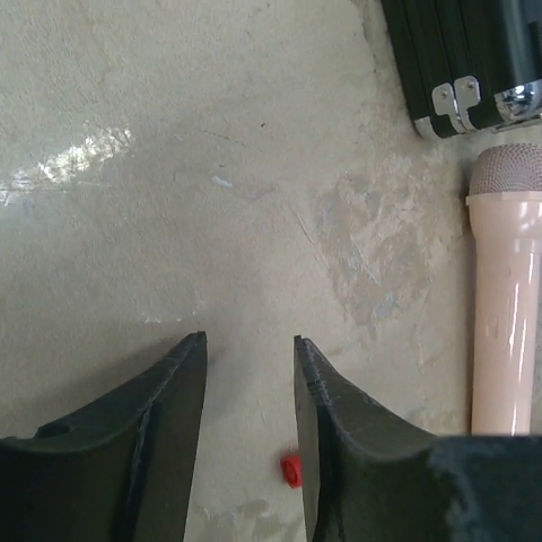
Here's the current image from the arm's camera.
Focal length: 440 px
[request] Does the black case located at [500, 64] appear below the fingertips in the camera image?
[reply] No.
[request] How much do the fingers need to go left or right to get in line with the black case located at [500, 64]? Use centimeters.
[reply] Roughly 11.1 centimetres right for the black case.
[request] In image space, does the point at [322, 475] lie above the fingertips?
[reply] No.
